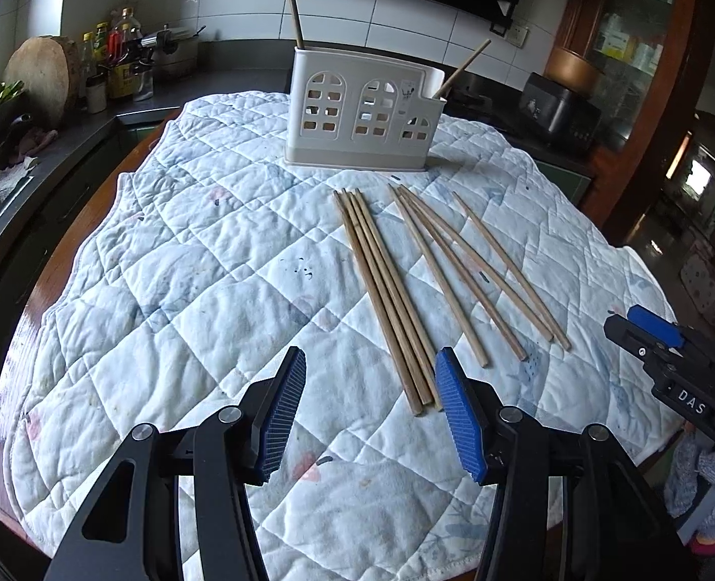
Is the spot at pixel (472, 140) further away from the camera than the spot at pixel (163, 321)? yes
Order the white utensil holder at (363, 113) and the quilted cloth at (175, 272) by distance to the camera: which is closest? quilted cloth
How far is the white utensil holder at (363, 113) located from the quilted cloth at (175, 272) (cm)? 26.4
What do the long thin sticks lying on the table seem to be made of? They seem to be made of wood or bamboo.
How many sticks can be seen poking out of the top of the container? Two sticks
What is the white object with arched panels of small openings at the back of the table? It is a utensil holder.
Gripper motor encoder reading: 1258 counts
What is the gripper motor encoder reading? 1258 counts
